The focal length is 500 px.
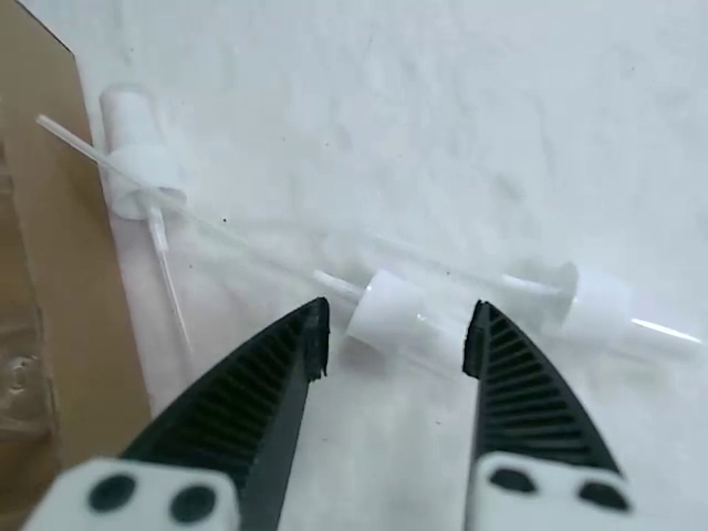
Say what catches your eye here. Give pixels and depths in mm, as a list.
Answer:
- cardboard box (55,278): 143 mm
- table (465,100): 190 mm

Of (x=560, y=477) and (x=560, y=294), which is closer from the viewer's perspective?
(x=560, y=477)

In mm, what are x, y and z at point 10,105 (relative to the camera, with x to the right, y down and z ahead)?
(-106, -48, 147)

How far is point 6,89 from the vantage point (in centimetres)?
14.8

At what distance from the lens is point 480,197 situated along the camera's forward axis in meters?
0.181

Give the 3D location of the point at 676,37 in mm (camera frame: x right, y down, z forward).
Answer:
(116, -86, 187)

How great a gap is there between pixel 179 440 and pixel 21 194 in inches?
3.80

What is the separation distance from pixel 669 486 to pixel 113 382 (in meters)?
0.175

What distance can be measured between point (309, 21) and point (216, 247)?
0.337 feet

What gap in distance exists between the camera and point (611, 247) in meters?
0.172

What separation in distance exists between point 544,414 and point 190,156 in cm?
16.1

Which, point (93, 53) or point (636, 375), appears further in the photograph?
point (93, 53)

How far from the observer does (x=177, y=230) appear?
188 mm

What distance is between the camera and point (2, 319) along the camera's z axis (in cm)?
18.9

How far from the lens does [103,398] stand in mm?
147

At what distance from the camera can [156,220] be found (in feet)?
0.606

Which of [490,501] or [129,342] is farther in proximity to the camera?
[129,342]

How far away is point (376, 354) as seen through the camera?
17.1cm
